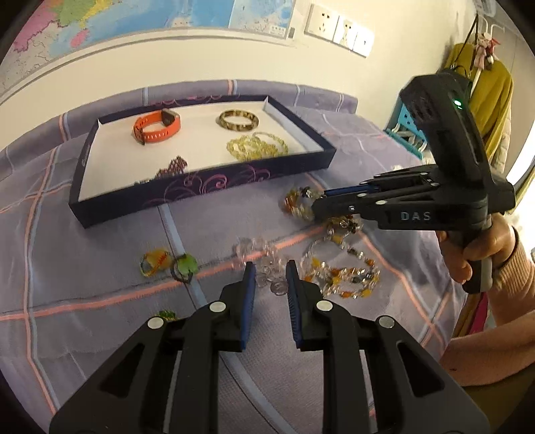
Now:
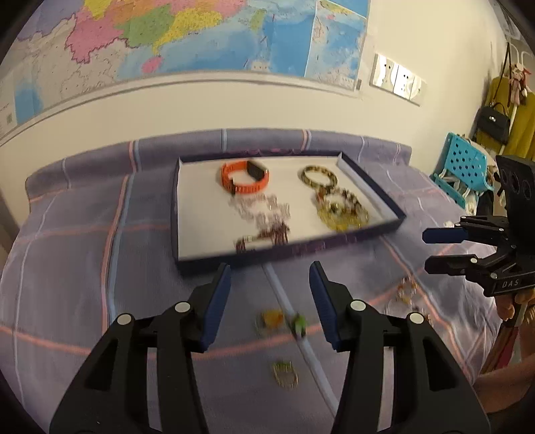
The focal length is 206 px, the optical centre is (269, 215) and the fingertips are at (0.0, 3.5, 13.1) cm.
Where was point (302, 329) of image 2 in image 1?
[188, 269]
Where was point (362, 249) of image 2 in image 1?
[280, 184]
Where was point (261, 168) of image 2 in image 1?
[173, 114]
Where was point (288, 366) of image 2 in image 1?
[175, 315]
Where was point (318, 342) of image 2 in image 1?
[211, 286]
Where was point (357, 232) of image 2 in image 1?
[267, 162]
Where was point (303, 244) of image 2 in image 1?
[200, 175]
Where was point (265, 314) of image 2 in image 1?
[148, 255]
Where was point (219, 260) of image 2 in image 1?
[112, 198]
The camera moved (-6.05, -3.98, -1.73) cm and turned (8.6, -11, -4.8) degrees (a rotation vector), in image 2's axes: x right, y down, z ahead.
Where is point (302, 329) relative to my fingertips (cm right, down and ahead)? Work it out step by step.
Match in image 1: (188, 269)
Lens distortion: too large to triangulate
Depth ≈ 14.9 cm
Right of the camera ≈ 2.7 cm
Down from the camera ≈ 9.4 cm
Offset = (right, down, depth) − fingertips = (2.7, 9.4, 14.9) − (0.0, 3.5, 13.1) = (2.7, 5.9, 1.8) cm
Between the fingers? no
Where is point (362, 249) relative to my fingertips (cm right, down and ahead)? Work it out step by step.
Match in image 1: (280, 184)
Lens distortion: too large to triangulate
Depth ≈ 23.4 cm
Right of the camera ≈ 11.5 cm
Down from the camera ≈ 4.2 cm
Offset = (right, down, depth) − fingertips = (11.5, 4.2, 23.4) − (0.0, 3.5, 13.1) = (11.5, 0.7, 10.3) cm
Between the fingers? no
